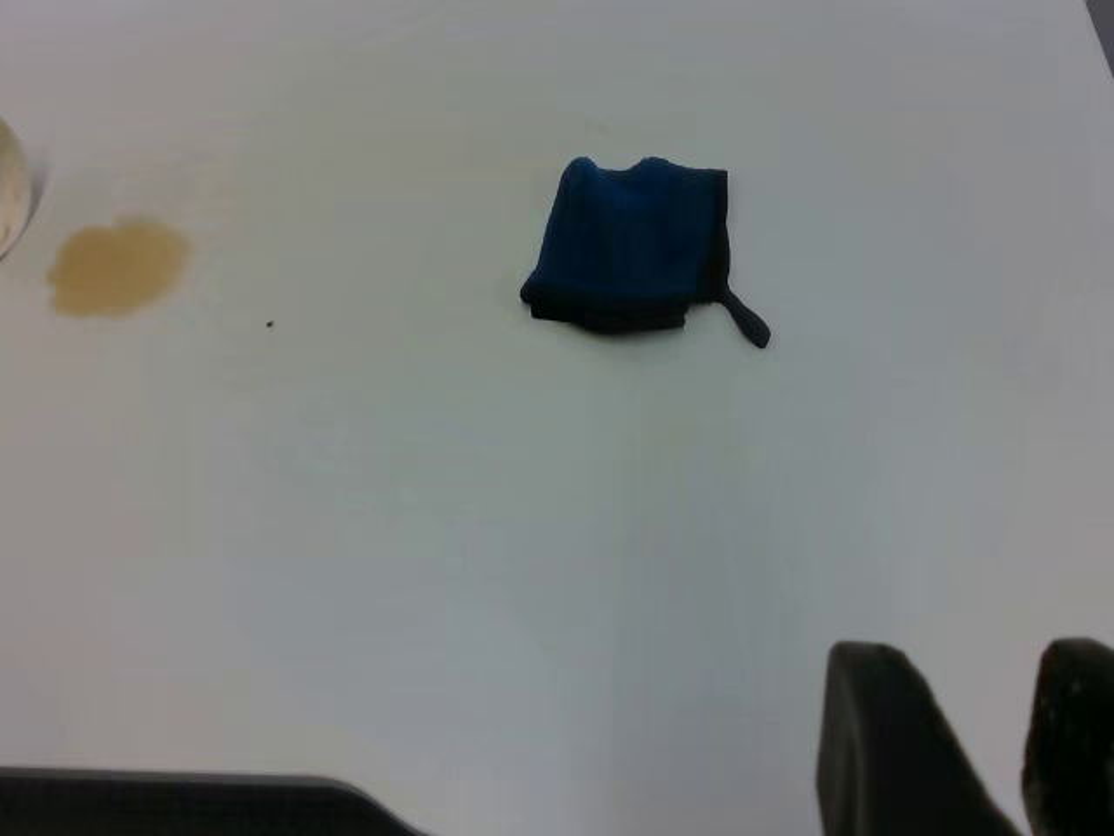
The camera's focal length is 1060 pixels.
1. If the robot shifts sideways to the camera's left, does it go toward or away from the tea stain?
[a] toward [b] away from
[a] toward
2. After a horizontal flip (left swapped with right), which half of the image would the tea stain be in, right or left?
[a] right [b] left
[a] right
